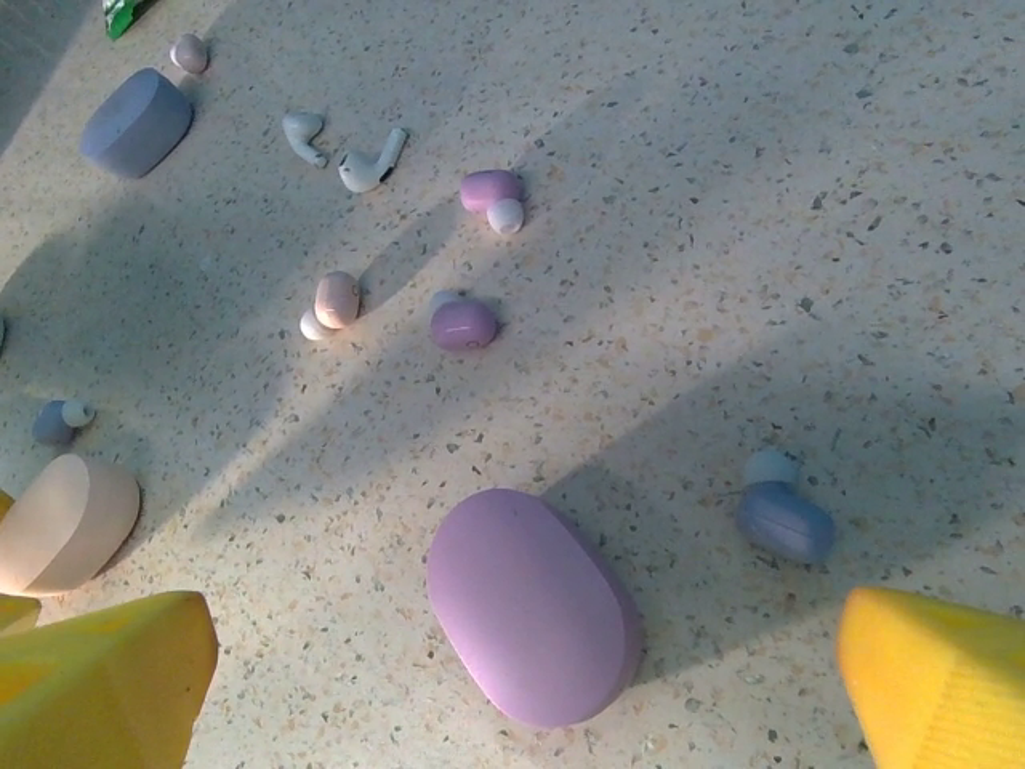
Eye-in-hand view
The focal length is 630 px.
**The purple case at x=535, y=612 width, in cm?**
approximately 4.1 cm

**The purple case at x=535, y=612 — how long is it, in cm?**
approximately 5.9 cm

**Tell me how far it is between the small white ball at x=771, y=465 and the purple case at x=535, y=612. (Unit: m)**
approximately 0.066 m

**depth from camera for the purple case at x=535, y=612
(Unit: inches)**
approximately 5.7 in

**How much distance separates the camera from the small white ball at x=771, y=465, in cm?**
approximately 15.1 cm

